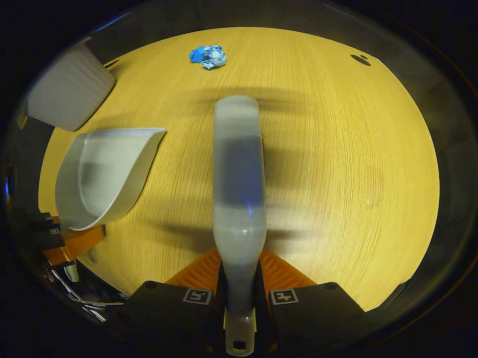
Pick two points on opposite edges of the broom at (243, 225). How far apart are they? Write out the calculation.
True span ≈ 3.5 cm
Opposite edges: (213, 226), (265, 225)
Span in the image = √((265 − 213)² + (226 − 225)²) = 52 px
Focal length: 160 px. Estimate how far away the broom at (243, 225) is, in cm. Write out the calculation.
Depth = focal length × true span / span in the image = 160 × 3.5 / 52 = 10.8 cm
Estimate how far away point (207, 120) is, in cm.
16.7
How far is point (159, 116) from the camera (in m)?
0.175
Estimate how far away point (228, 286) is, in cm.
9.3
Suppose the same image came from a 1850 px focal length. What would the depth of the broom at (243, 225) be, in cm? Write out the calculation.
Depth = focal length × true span / span in the image = 1850 × 3.5 / 52 = 124.5 cm
